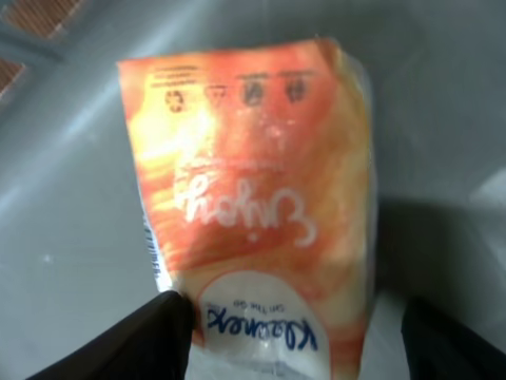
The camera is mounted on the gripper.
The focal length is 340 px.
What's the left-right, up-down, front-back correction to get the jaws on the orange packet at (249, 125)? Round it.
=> 1 centimetre to the left / 5 centimetres up / 0 centimetres back.
